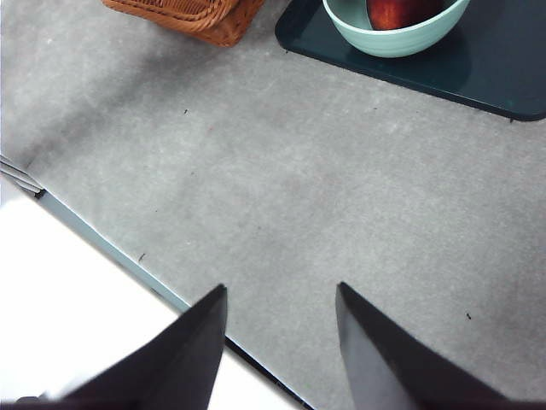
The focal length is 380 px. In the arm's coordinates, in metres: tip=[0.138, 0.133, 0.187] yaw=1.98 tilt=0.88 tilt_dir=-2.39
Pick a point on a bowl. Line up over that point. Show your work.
Bowl: pixel (385, 38)
Going straight down, the gripper lands at: (372, 347)
Offset right in the picture ≈ 0.040 m
Offset up in the picture ≈ 0.210 m
Picture right, in the arm's axes = (cos(yaw), sin(yaw)) = (cos(1.98), sin(1.98)) = (-0.398, 0.917)
Picture up, in the arm's axes = (-sin(yaw), cos(yaw)) = (-0.917, -0.398)
Move = offset right × picture right + offset up × picture up = 0.040 × (-0.398, 0.917) + 0.210 × (-0.917, -0.398) = (-0.208, -0.047) m
Goal = tip + move = (0.138, 0.133) + (-0.208, -0.047) = (-0.070, 0.086) m
Distance to move = √((-0.208)² + (-0.047)²) = 0.213 m
Lined up before moving (within 0.02 m)? 0.213 ≥ 0.02, so no
